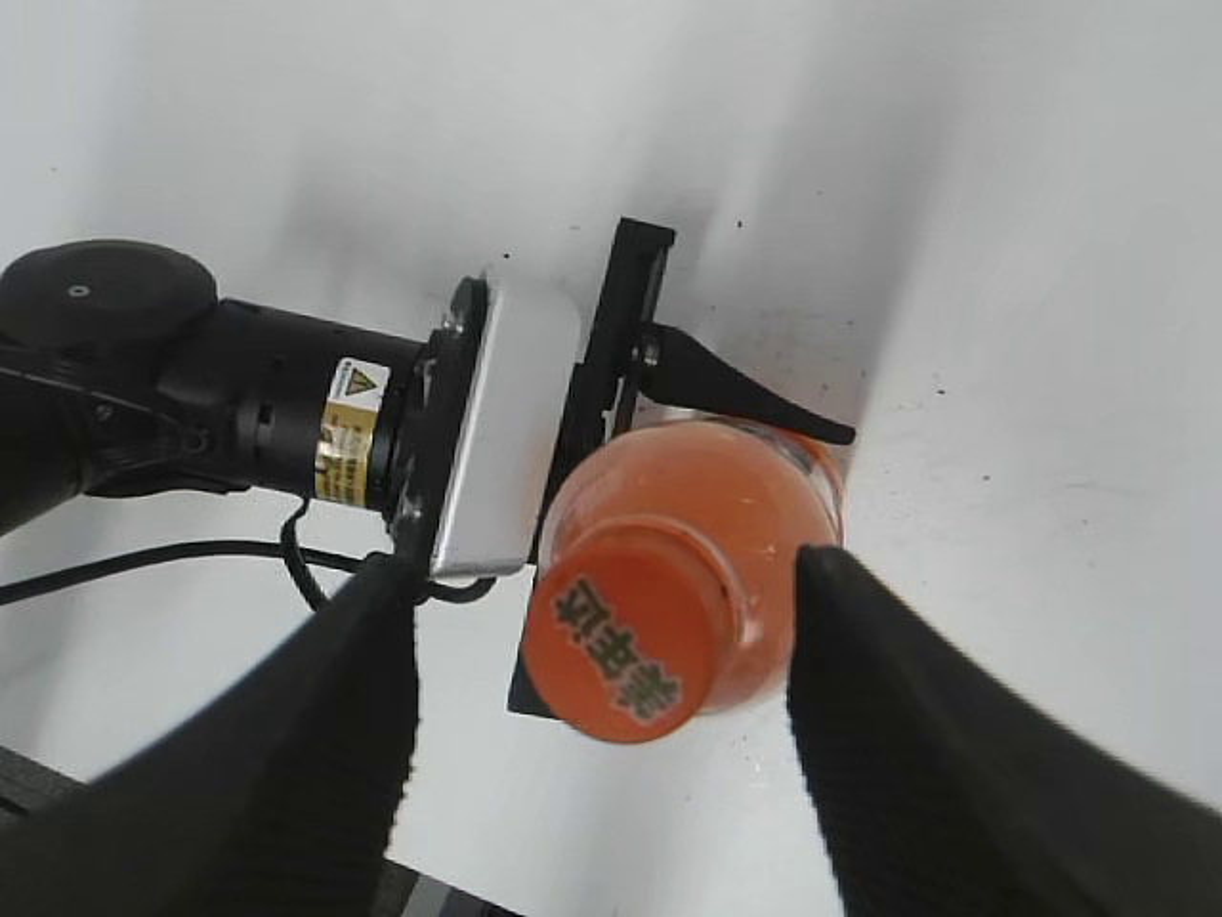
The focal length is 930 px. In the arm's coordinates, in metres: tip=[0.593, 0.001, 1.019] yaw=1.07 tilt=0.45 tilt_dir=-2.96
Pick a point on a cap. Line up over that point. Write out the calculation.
Cap: pixel (634, 648)
Spot straight below the gripper: (625, 601)
Gap right in the image ≈ 0.001 m
Gap up in the image ≈ -0.006 m
Image right, in the arm's axes = (cos(yaw), sin(yaw)) = (cos(1.07), sin(1.07)) = (0.480, 0.877)
Image up, in the arm's axes = (-sin(yaw), cos(yaw)) = (-0.877, 0.480)
Move = gap right * image right + gap up * image up = 0.001 * (0.480, 0.877) + (-0.006) * (-0.877, 0.480) = (0.006, -0.002) m
Target = tip + move = (0.593, 0.001) + (0.006, -0.002) = (0.599, -0.001) m
Length of the move = sqrt(0.006^2 + (-0.002)^2) = 0.006 m
Lined up before moving (within 0.02 m)? 0.006 < 0.02, so yes
